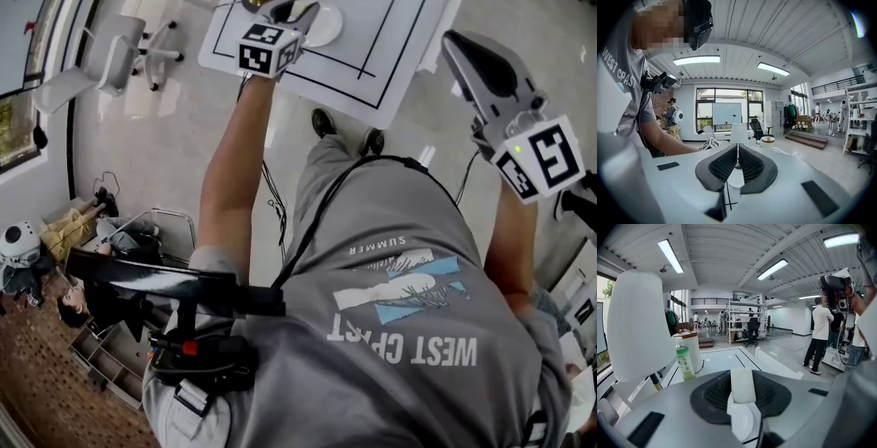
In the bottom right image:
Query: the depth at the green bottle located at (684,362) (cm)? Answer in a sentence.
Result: From where the picture was taken, the green bottle located at (684,362) is about 25 centimeters away.
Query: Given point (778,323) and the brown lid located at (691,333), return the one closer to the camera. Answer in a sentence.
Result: Out of point (778,323) and the brown lid located at (691,333), closest to the camera is the brown lid located at (691,333).
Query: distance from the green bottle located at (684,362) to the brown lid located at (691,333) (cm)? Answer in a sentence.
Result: The direct distance between the green bottle located at (684,362) and the brown lid located at (691,333) works out to 14 centimeters.
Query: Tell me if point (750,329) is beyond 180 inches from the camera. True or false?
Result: false
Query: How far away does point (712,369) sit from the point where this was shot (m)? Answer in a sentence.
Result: Point (712,369) lies at roughly 0.39 meters from the camera.
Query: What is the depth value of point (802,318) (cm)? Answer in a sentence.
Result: Point (802,318) sits 445 centimeters from the camera.
